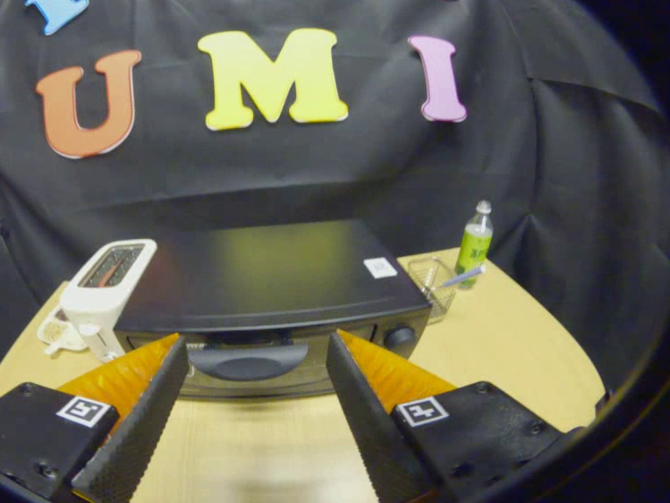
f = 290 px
the black toaster oven at column 269, row 277 distance from viewpoint = 307 millimeters
3D dist the round knob at column 398, row 337 to the spot at pixel column 381, row 193 = 543 millimeters
the white pop-up toaster at column 107, row 287 observed depth = 292 millimeters
viewer distance to the round knob at column 398, row 337 = 272 millimeters
the curved door handle at column 248, row 359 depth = 209 millimeters
measured distance the green bottle at column 474, row 242 to the black toaster oven at column 269, row 277 = 406 millimeters
the green bottle at column 474, row 242 distance to camera = 521 millimeters
